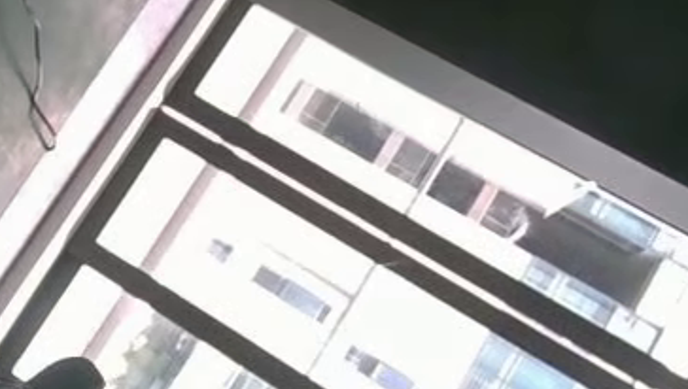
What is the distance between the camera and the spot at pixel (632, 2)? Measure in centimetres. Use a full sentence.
Relative to the camera, the spot at pixel (632, 2) sits at a depth of 34.1 centimetres.

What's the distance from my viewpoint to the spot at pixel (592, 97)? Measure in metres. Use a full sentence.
In this image, the depth of the spot at pixel (592, 97) is roughly 0.331 metres.

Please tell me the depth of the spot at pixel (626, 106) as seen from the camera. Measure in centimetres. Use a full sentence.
In camera coordinates, the spot at pixel (626, 106) has a depth of 33.1 centimetres.

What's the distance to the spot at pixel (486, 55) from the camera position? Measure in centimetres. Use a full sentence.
Relative to the camera, the spot at pixel (486, 55) sits at a depth of 33.4 centimetres.

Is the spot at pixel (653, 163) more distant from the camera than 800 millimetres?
nope

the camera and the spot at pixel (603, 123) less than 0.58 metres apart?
yep

